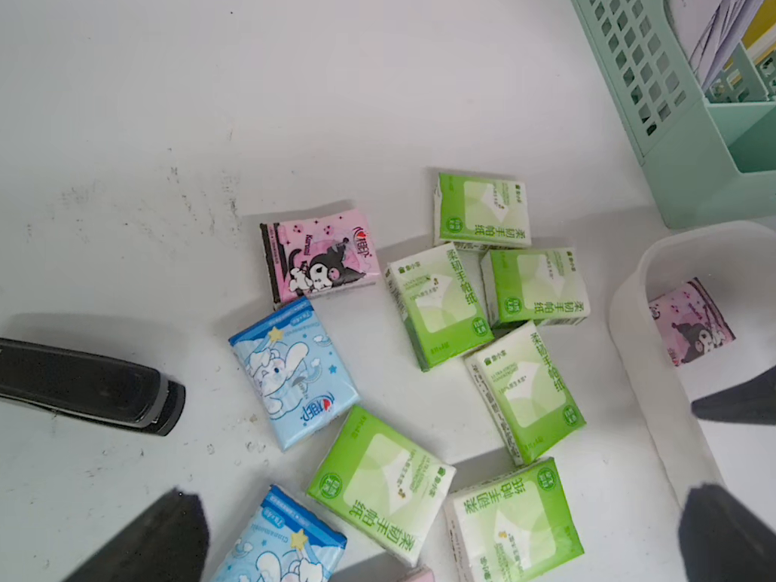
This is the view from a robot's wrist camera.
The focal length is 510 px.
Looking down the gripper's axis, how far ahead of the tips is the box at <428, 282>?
9.5 in
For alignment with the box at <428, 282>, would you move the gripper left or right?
left
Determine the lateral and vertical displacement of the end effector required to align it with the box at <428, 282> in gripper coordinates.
0.5 in to the left, 4.3 in down
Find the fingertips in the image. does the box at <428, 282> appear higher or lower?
higher
